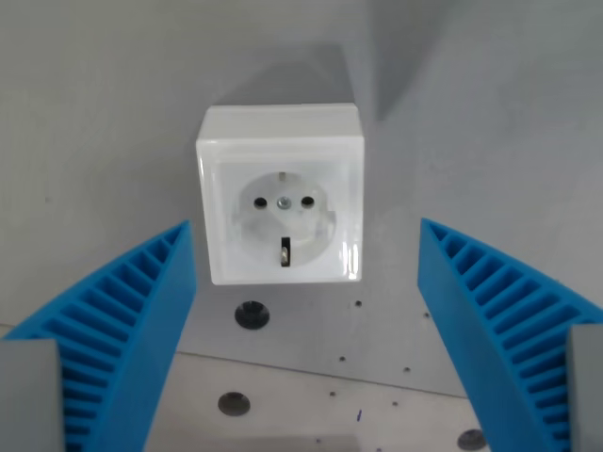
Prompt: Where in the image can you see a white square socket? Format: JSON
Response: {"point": [281, 196]}

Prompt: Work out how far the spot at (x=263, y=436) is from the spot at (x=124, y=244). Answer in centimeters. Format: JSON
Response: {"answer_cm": 14.2}

